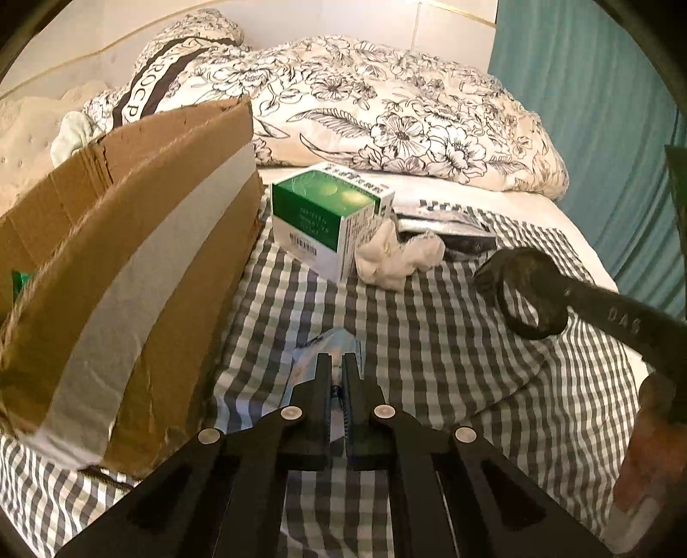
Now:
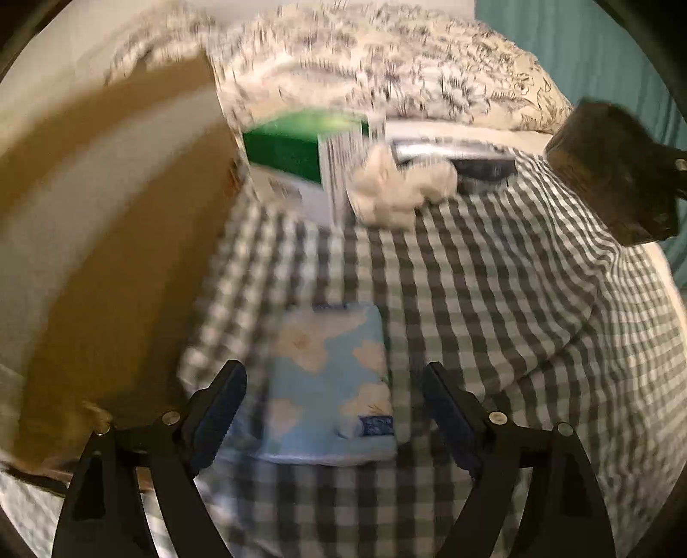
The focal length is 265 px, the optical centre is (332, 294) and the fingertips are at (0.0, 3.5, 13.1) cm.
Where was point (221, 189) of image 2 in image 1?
[247, 232]
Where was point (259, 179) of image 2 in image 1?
[280, 228]
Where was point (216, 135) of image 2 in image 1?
[249, 185]
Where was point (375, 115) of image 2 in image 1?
[386, 191]
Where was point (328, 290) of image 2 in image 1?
[331, 335]
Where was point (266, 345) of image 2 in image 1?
[278, 373]
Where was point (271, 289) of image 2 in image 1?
[284, 329]
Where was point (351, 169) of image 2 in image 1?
[360, 238]
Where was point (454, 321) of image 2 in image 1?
[426, 369]
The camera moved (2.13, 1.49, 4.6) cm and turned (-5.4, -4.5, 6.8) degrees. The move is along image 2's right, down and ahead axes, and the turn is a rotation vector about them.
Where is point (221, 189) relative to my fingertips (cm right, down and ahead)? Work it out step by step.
Match in image 1: (247, 232)
Lens distortion: too large to triangulate
Depth by eye: about 17.8 cm
Right of the camera: about -8.5 cm
Down from the camera: about -8.0 cm
Offset = (right, down, depth) - fingertips = (-8.5, -8.0, 17.8) - (0.0, 3.5, 13.1) = (-8.5, -11.5, 4.7) cm
Between the fingers? no
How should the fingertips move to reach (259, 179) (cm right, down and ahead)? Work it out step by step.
Match in image 1: (280, 228)
Lens distortion: too large to triangulate
Depth by eye: about 20.4 cm
Right of the camera: about -6.2 cm
Down from the camera: about -9.7 cm
Offset = (right, down, depth) - fingertips = (-6.2, -9.7, 20.4) - (0.0, 3.5, 13.1) = (-6.2, -13.2, 7.3) cm
Between the fingers? no
